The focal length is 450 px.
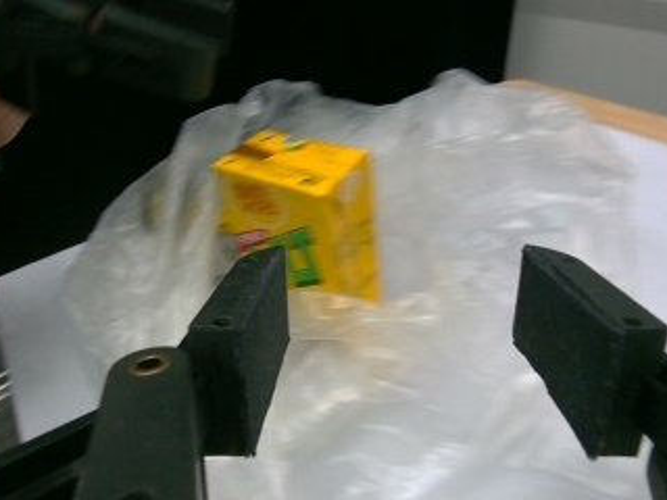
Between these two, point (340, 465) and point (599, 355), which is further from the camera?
point (340, 465)

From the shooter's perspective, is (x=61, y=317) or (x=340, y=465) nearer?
(x=340, y=465)

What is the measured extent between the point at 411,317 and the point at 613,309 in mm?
158

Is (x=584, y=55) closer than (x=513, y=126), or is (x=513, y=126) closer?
(x=513, y=126)

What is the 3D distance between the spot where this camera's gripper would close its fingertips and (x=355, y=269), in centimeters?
11.6

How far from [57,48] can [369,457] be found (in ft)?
0.66

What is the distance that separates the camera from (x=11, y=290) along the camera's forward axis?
1.093ft

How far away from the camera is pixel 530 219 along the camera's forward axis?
23.2cm

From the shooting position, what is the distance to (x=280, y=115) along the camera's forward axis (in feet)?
0.93

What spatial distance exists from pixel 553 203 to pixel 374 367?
12.4 cm

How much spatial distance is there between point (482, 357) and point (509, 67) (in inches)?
61.02

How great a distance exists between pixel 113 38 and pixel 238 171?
67 mm

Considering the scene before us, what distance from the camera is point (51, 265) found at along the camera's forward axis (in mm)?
348

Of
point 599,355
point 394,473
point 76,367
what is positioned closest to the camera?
point 599,355

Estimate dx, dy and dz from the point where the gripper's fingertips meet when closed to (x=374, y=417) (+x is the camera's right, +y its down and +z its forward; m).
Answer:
(0.002, 0.070, 0.095)

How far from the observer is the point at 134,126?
0.90 meters

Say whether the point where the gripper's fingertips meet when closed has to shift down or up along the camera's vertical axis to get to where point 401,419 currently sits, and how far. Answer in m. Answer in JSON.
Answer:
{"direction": "down", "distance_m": 0.071}

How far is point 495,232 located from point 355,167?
90 millimetres

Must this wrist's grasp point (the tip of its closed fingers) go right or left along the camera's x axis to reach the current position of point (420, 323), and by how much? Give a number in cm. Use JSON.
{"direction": "right", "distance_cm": 2.7}

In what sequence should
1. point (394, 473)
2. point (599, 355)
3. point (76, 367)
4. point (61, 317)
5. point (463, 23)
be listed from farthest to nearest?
point (463, 23)
point (61, 317)
point (76, 367)
point (394, 473)
point (599, 355)

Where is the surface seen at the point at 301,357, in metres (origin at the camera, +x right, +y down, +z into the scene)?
(-0.015, 0.051, 0.217)

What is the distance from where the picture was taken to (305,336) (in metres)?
0.22

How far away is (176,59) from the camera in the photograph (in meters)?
0.18

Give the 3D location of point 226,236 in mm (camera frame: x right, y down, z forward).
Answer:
(-55, -7, 241)

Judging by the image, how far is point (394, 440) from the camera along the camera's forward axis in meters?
0.20

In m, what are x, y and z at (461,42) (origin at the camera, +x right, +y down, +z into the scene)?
(0.373, -0.603, 1.288)

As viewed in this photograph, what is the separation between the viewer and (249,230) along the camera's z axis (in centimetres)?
22.7
